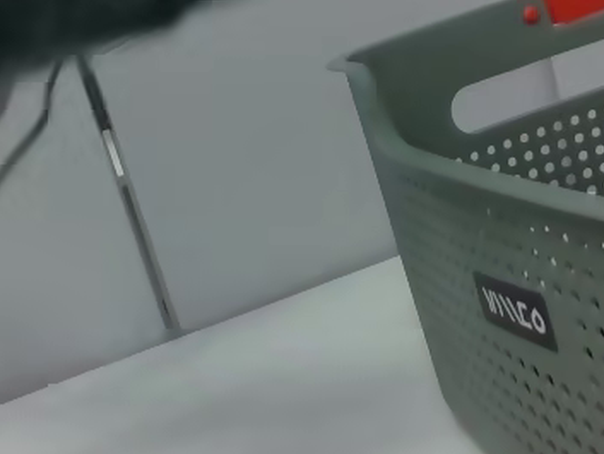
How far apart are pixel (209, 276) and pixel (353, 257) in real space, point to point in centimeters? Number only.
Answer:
11.7
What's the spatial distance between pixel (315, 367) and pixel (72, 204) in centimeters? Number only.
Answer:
23.2
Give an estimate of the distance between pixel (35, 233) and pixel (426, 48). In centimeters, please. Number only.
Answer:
35.7
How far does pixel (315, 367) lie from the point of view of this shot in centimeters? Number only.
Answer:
67.0
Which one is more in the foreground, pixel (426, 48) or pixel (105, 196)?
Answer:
pixel (426, 48)
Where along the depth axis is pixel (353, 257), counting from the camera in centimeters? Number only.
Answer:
83.5
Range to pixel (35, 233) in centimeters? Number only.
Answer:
76.6
